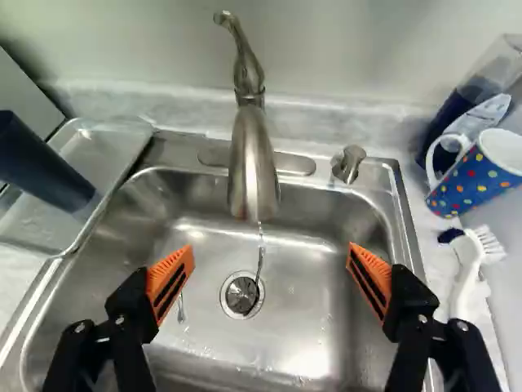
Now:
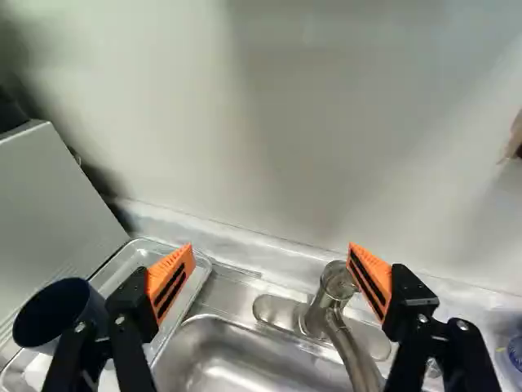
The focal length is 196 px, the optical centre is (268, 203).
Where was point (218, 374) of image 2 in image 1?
[185, 227]
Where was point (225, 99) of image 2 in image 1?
out of view
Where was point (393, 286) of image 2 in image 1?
on the gripper
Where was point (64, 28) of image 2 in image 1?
out of view
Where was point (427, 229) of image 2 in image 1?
[335, 28]
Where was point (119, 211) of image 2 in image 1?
[46, 93]
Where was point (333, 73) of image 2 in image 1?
out of view
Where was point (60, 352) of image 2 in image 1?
on the gripper
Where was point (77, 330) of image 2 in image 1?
on the gripper
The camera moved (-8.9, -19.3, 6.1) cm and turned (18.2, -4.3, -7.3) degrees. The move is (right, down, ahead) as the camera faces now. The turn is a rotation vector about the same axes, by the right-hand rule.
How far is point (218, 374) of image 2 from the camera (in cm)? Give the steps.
In image 1: (185, 227)
Lens distortion: small
With the camera's turn undone = (185, 227) rotated by (-18.2, 4.3, 7.3) degrees = (189, 282)
Parallax in y = 282 - 374 = -92 px
Pixels from centre = 282 - 203 = 79 px
Depth = (focal length * move down - pixels from centre * move ahead) / parallax = (196 * (-19.3) - 79 * 6.1) / (-92) = (-3782.8 - 481.9) / (-92) = -4264.7 / (-92) = 46.4 cm
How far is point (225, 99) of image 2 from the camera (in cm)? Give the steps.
In image 1: out of view, so can't triangulate
Estimated depth: about 26.5 cm
